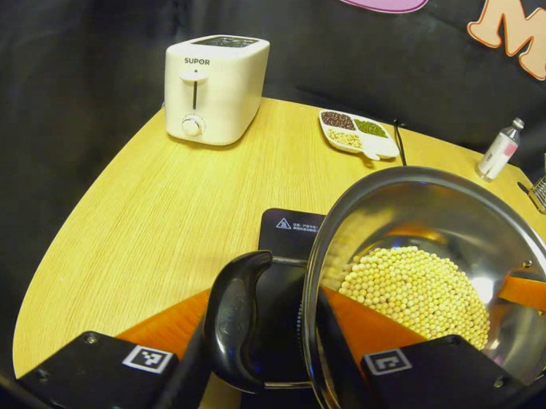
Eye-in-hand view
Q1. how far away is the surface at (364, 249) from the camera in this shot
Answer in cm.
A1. ~20.5 cm.

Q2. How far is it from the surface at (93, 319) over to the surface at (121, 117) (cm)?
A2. ~37.4 cm.

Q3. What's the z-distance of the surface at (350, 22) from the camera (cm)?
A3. ~40.3 cm.

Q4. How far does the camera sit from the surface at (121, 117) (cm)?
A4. ~37.1 cm.

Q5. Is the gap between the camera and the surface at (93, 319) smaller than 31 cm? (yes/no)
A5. Yes.

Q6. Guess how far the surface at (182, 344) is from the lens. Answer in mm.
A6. ~81 mm.

